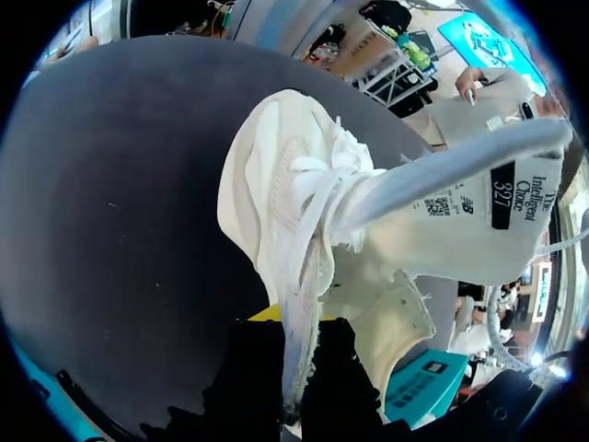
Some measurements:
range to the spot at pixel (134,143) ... 15.9 cm
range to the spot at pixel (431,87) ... 144.0 cm
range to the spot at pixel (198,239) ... 18.5 cm
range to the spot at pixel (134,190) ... 15.8 cm
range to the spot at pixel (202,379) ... 15.5 cm
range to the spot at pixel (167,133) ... 17.9 cm
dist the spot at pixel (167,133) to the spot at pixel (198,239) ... 13.7 cm
